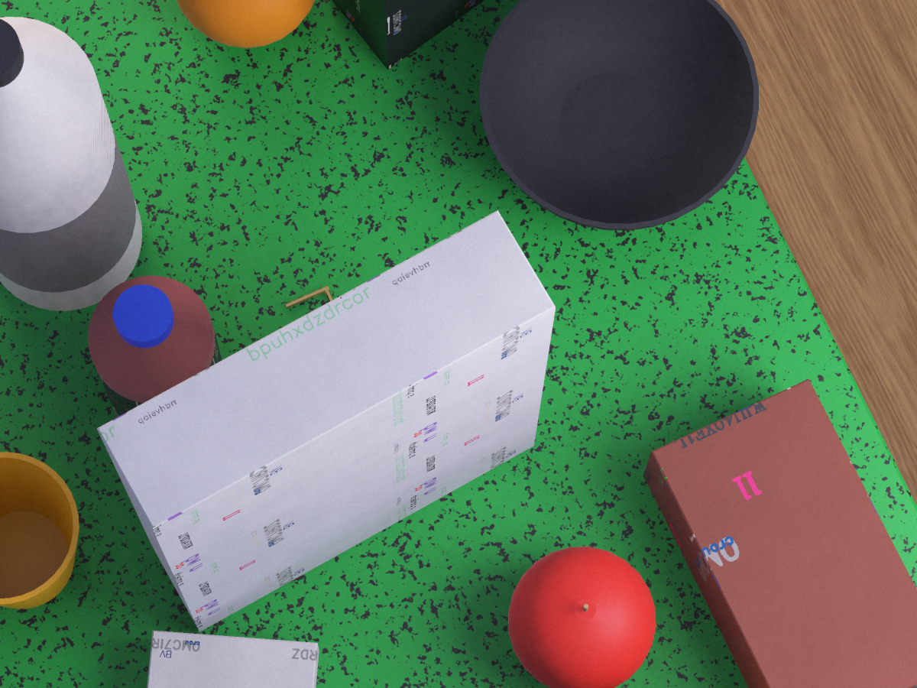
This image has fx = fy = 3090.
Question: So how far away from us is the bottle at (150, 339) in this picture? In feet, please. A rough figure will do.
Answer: Its depth is about 5 ft.

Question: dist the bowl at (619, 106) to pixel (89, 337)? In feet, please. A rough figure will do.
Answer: Roughly 1 ft in a straight line.

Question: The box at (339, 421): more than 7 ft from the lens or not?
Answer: nope

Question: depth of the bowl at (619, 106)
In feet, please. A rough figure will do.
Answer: About 6 ft.

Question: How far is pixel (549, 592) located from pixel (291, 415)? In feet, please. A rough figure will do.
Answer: 1 ft or so.

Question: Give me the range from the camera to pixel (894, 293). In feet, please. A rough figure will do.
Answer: Somewhere near 8 ft.

